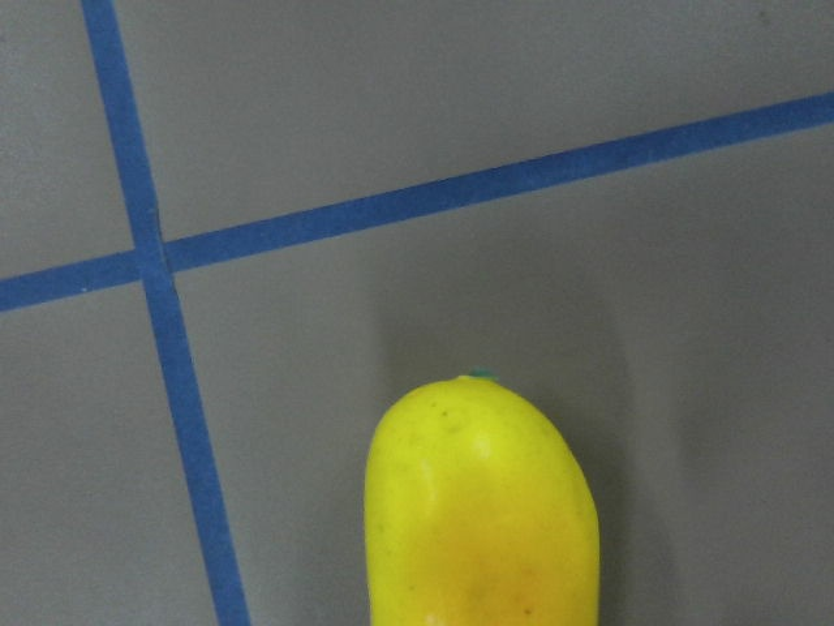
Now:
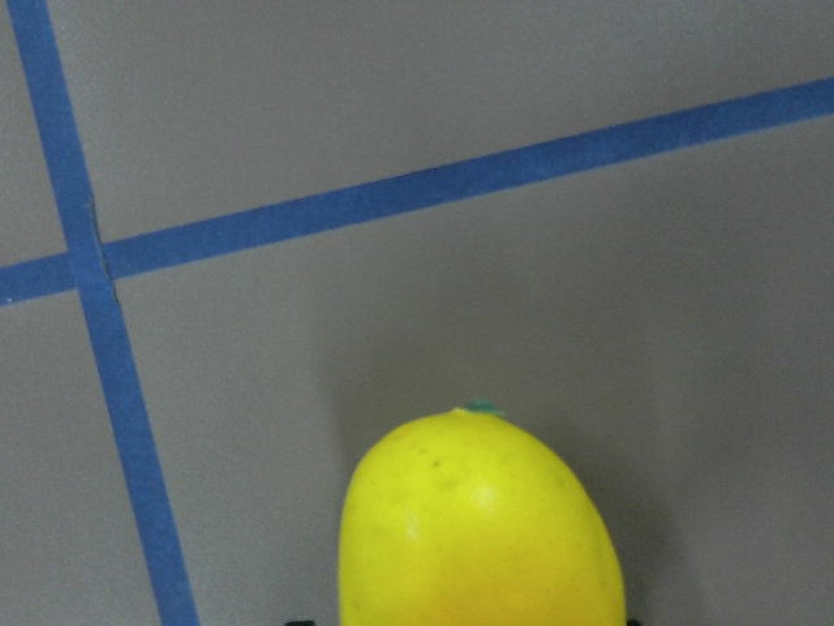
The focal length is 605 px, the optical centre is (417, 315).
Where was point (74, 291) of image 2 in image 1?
[139, 283]
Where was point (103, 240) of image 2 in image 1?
[165, 239]
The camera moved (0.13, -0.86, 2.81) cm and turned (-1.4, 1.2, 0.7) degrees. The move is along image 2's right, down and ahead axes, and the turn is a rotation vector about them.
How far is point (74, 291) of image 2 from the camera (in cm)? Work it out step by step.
Same point in image 1: (139, 283)
Lens distortion: small
Without the rotation = (139, 283) rotated by (1.4, -1.2, -0.7) degrees = (123, 271)
Disparity in x = 123 - 74 = 49 px
Pixels from centre = 123 - 417 = -294 px
Depth = (focal length · move right - pixels from centre · move ahead) / disparity = (605 · 0.13 - (-294) · 2.81) / 49 = (78.65 - (-826.14)) / 49 = 904.79 / 49 = 18.5 cm
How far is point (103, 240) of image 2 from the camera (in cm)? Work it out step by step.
Same point in image 1: (165, 239)
Lens distortion: small
Without the rotation = (165, 239) rotated by (1.4, -1.2, -0.7) degrees = (148, 226)
Disparity in x = 148 - 103 = 45 px
Pixels from centre = 148 - 417 = -269 px
Depth = (focal length · move right - pixels from centre · move ahead) / disparity = (605 · 0.13 - (-269) · 2.81) / 45 = (78.65 - (-755.89)) / 45 = 834.54 / 45 = 18.5 cm
